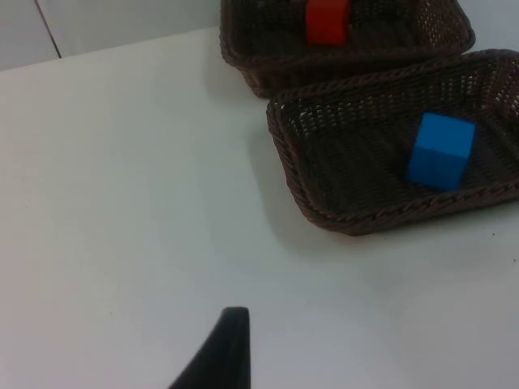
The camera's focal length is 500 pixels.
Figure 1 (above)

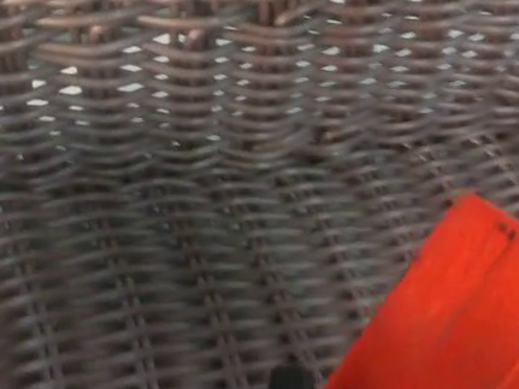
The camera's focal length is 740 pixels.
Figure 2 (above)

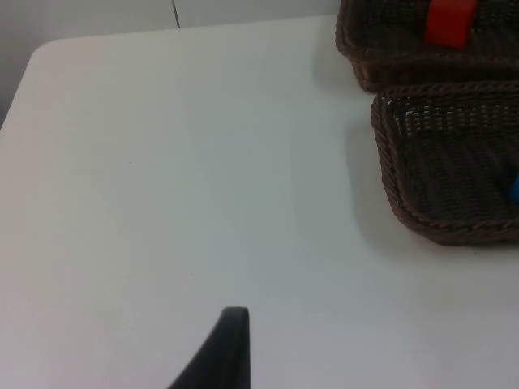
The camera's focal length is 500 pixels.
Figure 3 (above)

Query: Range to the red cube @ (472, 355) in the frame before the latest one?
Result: 92 millimeters
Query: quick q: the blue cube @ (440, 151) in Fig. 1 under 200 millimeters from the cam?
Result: No
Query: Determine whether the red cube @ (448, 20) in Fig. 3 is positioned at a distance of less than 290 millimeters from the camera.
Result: No
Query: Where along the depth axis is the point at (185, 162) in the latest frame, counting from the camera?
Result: 562 millimeters
